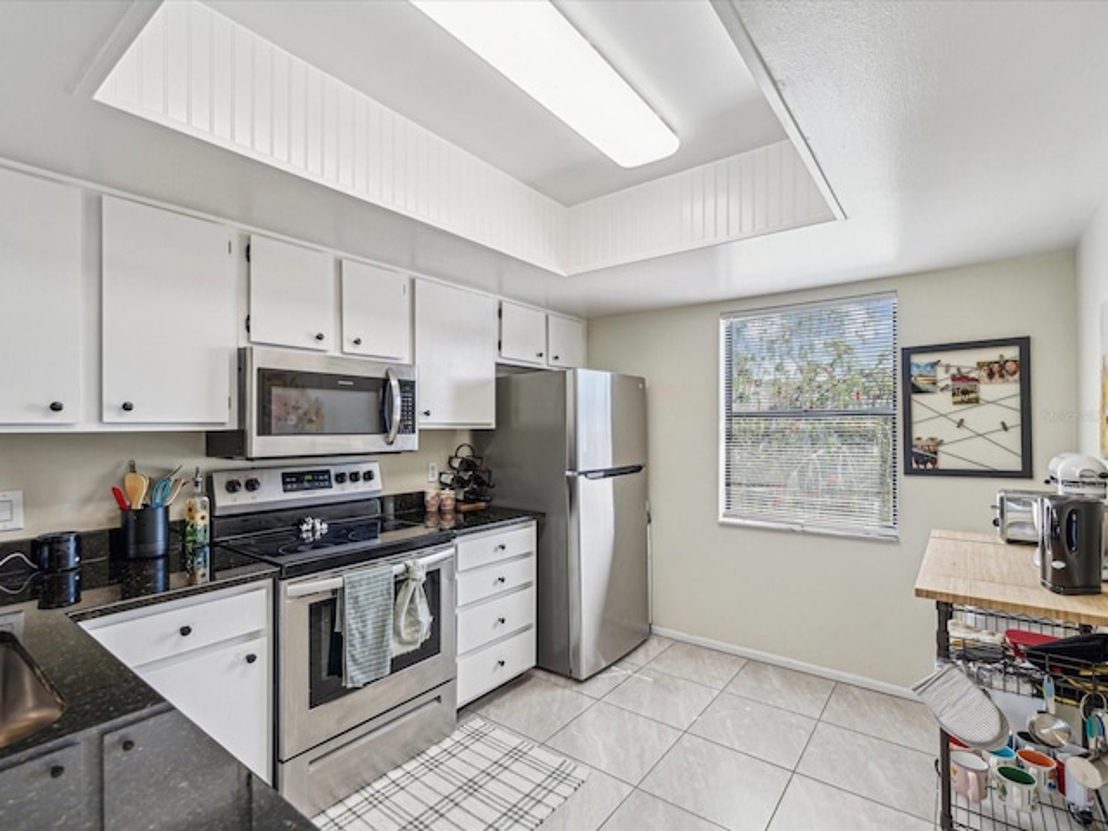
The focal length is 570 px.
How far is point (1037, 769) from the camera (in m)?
1.604
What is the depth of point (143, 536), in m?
1.988
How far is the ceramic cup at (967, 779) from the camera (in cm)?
168.8
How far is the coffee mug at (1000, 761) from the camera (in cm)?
165.7
